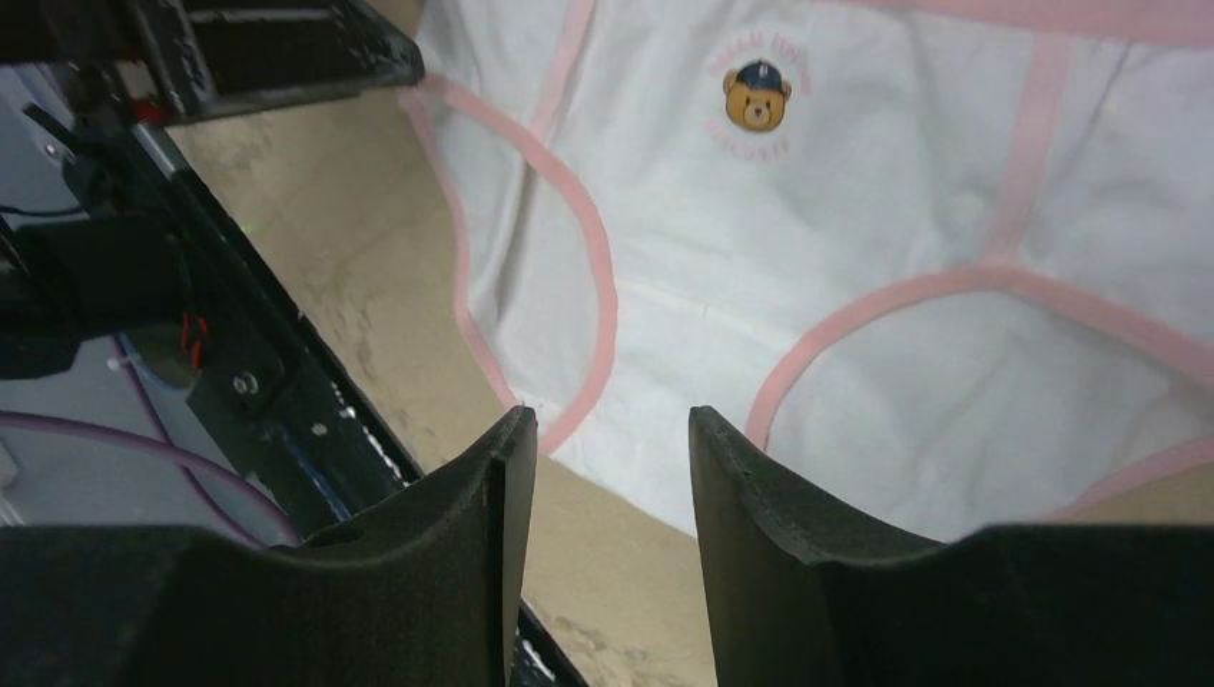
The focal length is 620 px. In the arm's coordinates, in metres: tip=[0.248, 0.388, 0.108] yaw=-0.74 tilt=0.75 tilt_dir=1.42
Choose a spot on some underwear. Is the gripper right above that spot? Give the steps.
Underwear: at (832, 215)
Spot straight below the gripper: (732, 327)
Error right in the image: about 0.032 m
Error up in the image: about 0.042 m
Image right, in the arm's axes = (cos(yaw), sin(yaw)) = (cos(-0.74), sin(-0.74)) = (0.738, -0.674)
Image up, in the arm's axes = (-sin(yaw), cos(yaw)) = (0.674, 0.738)
Move = error right * image right + error up * image up = 0.032 * (0.738, -0.674) + 0.042 * (0.674, 0.738) = (0.052, 0.009) m
Goal = tip + move = (0.248, 0.388) + (0.052, 0.009) = (0.300, 0.397) m
Distance to move = sqrt(0.052^2 + 0.009^2) = 0.053 m
Lined up (within 0.02 m)? 0.053 >= 0.02, so no
